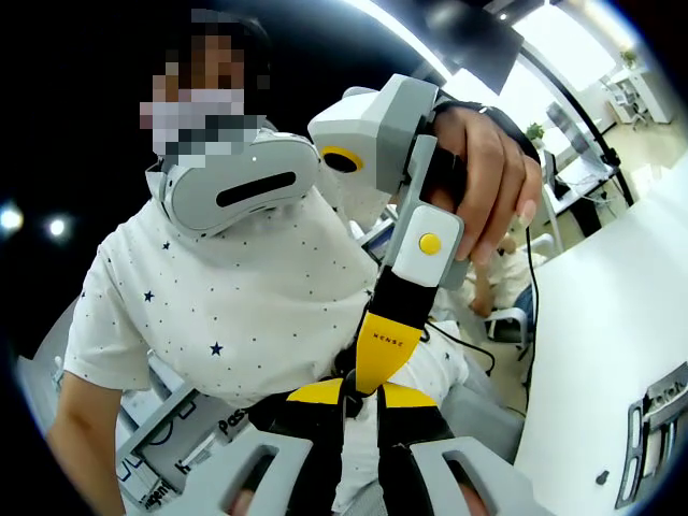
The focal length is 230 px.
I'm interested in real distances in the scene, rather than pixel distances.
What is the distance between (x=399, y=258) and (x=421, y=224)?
15 mm

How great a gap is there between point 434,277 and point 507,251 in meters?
1.115

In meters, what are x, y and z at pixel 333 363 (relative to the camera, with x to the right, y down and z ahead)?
(-0.021, 0.090, 0.213)

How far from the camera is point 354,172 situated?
0.451ft

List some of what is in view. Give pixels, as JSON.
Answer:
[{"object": "ribbed metal fixture", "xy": [651, 436]}]

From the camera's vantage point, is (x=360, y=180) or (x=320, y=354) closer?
(x=360, y=180)

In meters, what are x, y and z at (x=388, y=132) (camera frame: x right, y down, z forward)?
(0.016, -0.068, 0.095)

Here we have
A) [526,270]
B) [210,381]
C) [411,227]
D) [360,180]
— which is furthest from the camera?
[526,270]

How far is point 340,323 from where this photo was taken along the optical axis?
22.1 centimetres

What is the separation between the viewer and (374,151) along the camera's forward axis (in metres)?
0.110

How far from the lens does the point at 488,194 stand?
8.7 cm

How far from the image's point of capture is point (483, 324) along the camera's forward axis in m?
0.942

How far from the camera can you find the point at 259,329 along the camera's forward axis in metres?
0.186

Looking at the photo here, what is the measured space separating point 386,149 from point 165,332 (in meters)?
0.241

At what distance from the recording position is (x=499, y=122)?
9.7cm

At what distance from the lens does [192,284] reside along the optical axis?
17.6cm

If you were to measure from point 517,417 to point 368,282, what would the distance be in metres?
0.345

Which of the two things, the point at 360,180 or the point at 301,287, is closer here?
the point at 360,180
